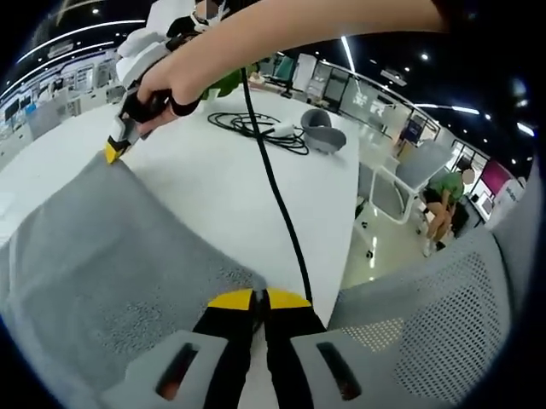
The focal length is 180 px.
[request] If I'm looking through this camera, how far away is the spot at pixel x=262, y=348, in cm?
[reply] 12 cm from the camera.
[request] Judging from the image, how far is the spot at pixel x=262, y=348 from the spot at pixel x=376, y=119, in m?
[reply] Approximately 6.24 m.
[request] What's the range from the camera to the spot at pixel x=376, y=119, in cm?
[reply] Somewhere near 444 cm.
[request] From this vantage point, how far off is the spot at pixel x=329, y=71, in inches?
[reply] The spot at pixel x=329, y=71 sits about 171 in away.
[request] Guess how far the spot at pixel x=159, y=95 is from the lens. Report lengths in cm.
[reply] Somewhere near 16 cm.
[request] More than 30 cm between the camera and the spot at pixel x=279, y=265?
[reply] no
